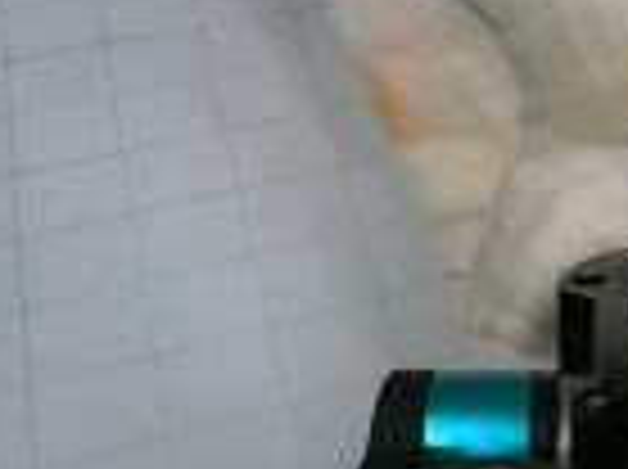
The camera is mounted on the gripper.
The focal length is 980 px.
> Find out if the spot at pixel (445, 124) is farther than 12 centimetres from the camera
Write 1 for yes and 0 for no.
1
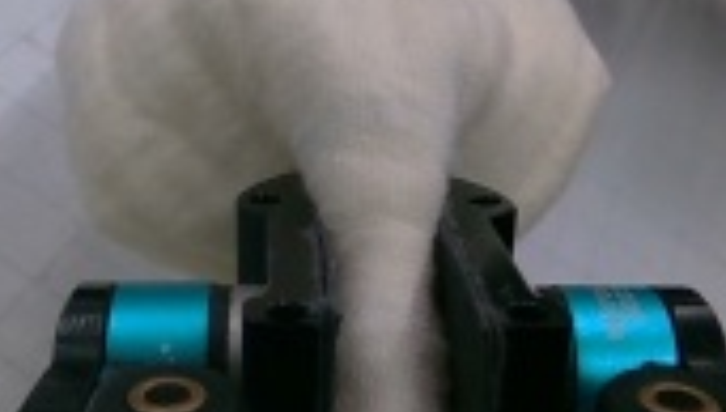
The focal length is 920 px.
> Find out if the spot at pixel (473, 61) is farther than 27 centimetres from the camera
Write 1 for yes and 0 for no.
0
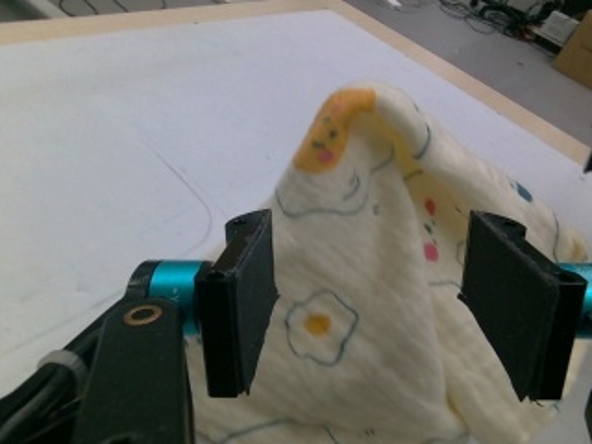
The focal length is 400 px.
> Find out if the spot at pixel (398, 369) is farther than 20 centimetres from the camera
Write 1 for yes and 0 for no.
0
